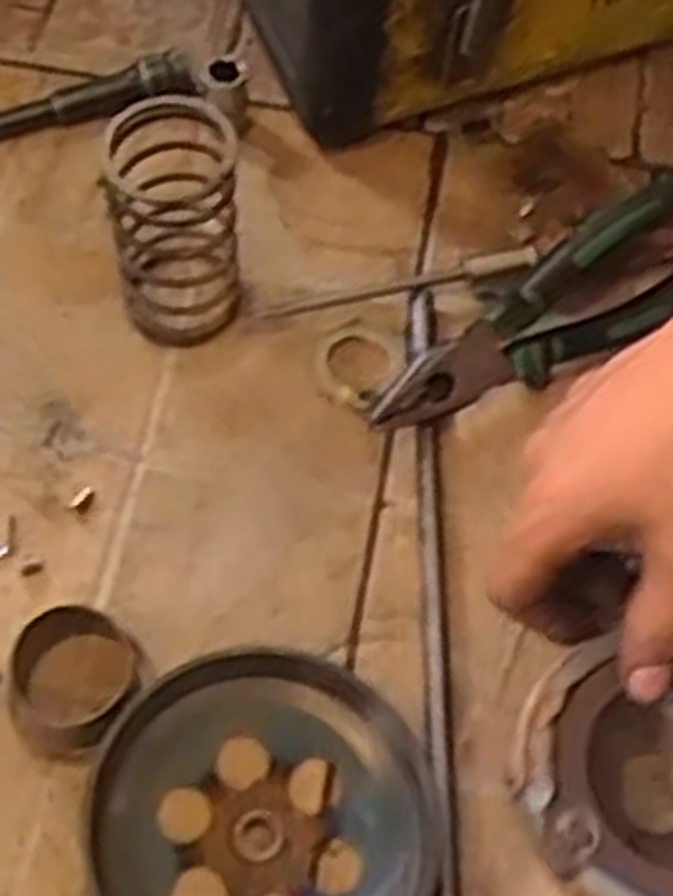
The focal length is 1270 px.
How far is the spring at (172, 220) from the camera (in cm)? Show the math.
Edge pixels: (172, 93), (177, 348)
Actual span ≈ 10.5 cm
Span in pixels = √((177 - 172)² + (348 - 93)²) = 255 px
Depth = focal length × actual span / span in pixels = 1270 × 10.5 / 255 = 52.3 cm
